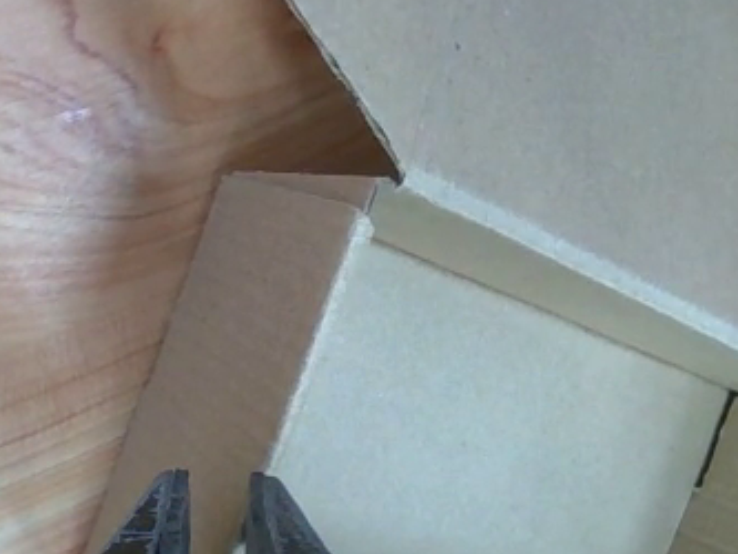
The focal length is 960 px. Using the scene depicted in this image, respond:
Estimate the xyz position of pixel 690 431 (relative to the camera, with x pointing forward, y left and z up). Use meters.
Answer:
(0.282, -0.089, -0.044)

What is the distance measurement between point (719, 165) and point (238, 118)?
97 millimetres

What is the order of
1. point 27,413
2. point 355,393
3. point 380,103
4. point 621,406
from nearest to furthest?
point 380,103 < point 27,413 < point 355,393 < point 621,406

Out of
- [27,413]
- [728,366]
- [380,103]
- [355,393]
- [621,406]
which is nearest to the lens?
[380,103]

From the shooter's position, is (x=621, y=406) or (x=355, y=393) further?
(x=621, y=406)

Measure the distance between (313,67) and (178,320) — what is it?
0.057 metres

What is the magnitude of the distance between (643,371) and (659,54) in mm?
97

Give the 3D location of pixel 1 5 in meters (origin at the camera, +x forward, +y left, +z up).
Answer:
(0.160, 0.063, 0.046)

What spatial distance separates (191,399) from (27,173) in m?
0.050

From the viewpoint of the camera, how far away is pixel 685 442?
11.10 inches

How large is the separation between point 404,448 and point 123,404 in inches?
2.82

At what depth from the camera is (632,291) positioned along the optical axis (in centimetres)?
18.5

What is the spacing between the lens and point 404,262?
8.52 inches

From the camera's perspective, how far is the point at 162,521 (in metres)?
0.117

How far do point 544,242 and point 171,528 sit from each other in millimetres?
85

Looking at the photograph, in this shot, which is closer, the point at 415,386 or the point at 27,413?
the point at 27,413

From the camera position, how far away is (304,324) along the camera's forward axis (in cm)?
15.0

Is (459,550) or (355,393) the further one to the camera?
(459,550)

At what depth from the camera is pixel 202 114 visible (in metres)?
0.185

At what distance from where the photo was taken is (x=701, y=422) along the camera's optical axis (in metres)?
0.284

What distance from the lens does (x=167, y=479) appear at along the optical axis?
13.8 cm

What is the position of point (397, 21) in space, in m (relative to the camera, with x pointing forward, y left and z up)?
(0.153, -0.004, 0.039)

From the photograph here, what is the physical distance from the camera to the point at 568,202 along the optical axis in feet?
0.577
